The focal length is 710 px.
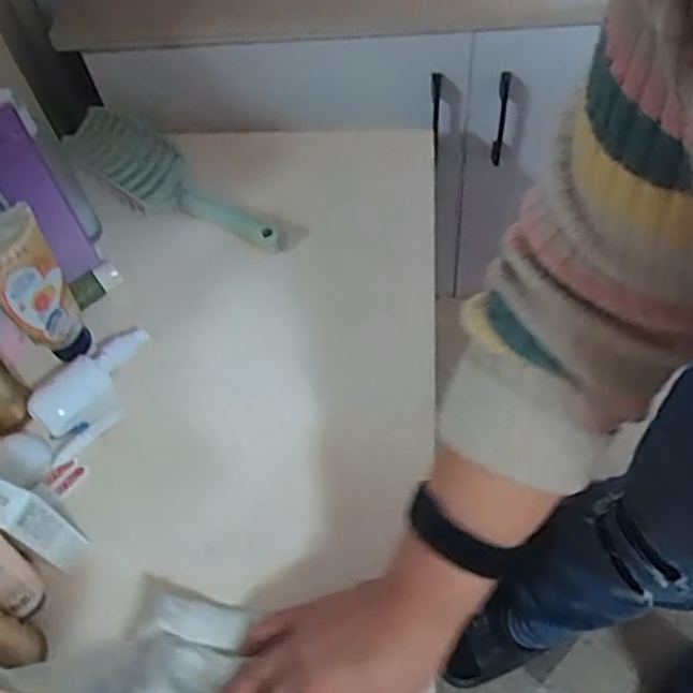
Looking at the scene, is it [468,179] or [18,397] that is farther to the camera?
[468,179]

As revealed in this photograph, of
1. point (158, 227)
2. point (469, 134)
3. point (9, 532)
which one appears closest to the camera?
point (9, 532)

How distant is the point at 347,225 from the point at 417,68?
171 millimetres

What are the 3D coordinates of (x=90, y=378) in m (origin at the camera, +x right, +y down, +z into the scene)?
(-0.203, 0.025, 0.565)

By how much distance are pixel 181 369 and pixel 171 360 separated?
0.53 inches

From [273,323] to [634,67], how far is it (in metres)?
0.502

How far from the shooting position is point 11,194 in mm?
529

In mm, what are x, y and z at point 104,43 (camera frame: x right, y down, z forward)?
(-226, -283, 664)

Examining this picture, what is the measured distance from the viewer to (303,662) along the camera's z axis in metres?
0.410

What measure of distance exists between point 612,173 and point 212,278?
462 millimetres

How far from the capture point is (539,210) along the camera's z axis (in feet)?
1.096

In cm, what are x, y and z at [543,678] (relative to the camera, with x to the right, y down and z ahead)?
(29.9, 50.4, 107.8)

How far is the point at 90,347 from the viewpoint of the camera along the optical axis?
59.4cm

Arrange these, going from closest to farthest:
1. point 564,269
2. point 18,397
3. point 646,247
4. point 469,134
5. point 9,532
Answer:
point 646,247
point 564,269
point 9,532
point 18,397
point 469,134

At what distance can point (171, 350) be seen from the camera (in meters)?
0.663

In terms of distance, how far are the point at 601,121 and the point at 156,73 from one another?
552 mm

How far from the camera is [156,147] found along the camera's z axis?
0.658 meters

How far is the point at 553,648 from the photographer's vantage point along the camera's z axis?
3.580 feet

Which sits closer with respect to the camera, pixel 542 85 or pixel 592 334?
pixel 592 334

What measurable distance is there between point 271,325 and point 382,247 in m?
0.139

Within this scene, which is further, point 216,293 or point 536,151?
point 536,151

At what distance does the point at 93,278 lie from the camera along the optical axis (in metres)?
0.614

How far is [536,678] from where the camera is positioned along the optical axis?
1.078m
